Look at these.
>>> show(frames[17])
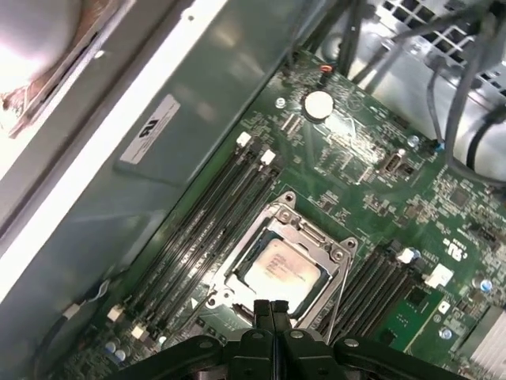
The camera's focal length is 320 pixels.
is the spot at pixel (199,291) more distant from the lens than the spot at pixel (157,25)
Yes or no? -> yes
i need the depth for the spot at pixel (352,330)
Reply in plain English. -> Seen from the camera, the spot at pixel (352,330) lies at a depth of 8.7 inches.
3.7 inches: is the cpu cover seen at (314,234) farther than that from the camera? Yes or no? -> yes
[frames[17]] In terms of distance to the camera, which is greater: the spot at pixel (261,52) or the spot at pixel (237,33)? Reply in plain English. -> Ranking the spot at pixel (261,52) and the spot at pixel (237,33) by depth, the farther comes out as the spot at pixel (261,52).
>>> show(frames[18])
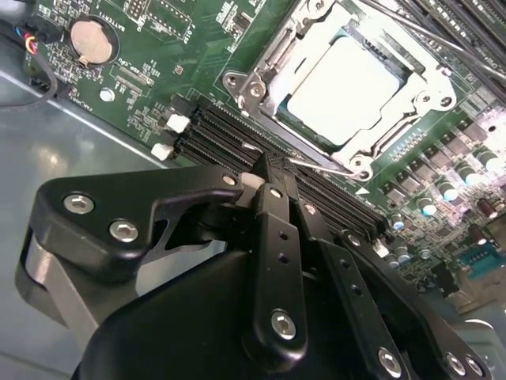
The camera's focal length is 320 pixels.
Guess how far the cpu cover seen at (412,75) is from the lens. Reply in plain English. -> The scene depth at the cpu cover seen at (412,75) is 5.7 inches.
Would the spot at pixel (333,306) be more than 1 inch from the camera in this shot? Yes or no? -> yes
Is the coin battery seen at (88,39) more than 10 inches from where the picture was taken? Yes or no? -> no
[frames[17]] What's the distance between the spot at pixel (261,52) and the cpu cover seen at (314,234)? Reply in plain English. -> Measured in 3D, the distance from the spot at pixel (261,52) to the cpu cover seen at (314,234) is 4.9 inches.
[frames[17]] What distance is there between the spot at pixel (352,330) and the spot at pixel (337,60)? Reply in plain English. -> Taking depth into account, the spot at pixel (352,330) and the spot at pixel (337,60) are 7.9 inches apart.
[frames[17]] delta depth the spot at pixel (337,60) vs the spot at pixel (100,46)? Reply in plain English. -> The offset in depth of the spot at pixel (337,60) relative to the spot at pixel (100,46) is 6.3 inches.
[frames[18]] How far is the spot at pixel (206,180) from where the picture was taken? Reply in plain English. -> From where the picture was taken, the spot at pixel (206,180) is about 4.1 inches away.
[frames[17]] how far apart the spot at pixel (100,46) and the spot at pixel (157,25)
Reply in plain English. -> The distance of the spot at pixel (100,46) from the spot at pixel (157,25) is about 0.6 inches.
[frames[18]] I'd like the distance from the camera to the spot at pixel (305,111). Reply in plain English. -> The picture puts the spot at pixel (305,111) at a depth of 6.2 inches.
